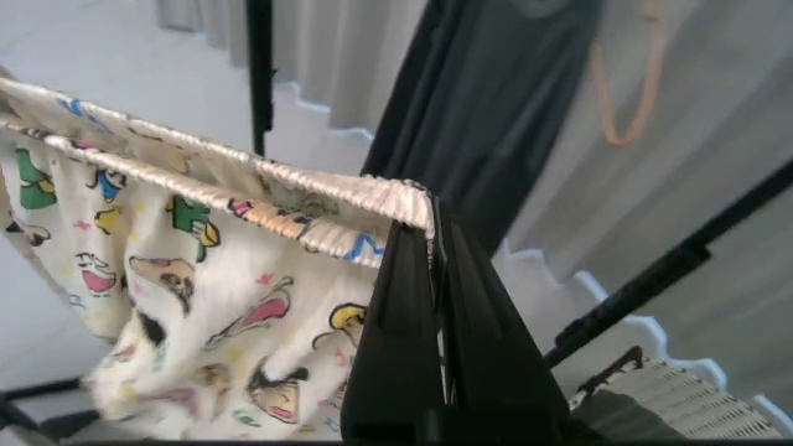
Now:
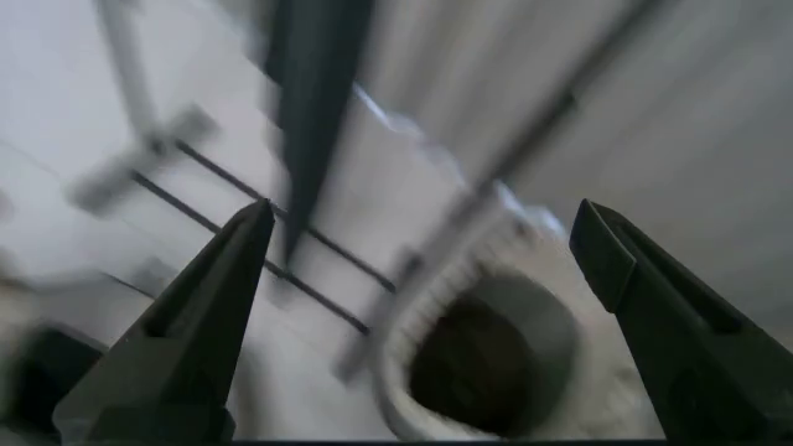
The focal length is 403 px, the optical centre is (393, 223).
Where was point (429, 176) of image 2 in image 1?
[521, 276]
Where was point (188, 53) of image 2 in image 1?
[302, 159]
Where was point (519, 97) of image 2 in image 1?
[619, 204]
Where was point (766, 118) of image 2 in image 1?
out of view
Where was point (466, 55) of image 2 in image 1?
[562, 163]
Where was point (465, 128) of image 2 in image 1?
[559, 230]
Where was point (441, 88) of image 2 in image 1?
[535, 192]
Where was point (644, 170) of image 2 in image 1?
[773, 284]
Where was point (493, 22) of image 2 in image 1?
[591, 136]
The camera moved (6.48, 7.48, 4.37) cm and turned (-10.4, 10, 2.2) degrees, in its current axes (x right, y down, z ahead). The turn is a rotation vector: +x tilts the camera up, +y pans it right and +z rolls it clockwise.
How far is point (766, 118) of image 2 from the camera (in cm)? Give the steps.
Match in image 1: out of view, so can't triangulate
Depth ≈ 90.8 cm
